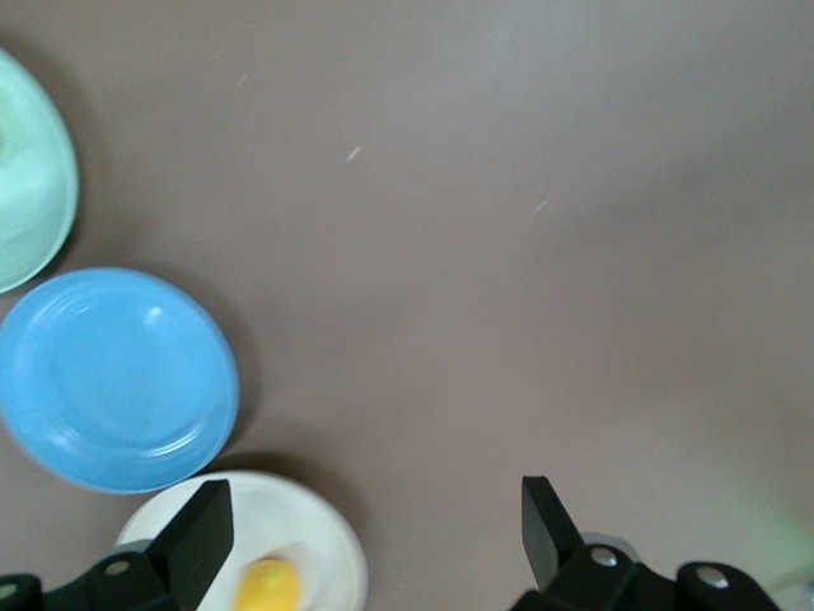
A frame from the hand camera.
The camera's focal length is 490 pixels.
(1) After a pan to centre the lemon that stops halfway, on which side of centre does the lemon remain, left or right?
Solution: Left
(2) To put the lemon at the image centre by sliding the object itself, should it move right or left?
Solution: Right
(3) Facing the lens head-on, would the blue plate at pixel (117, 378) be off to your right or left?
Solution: Right
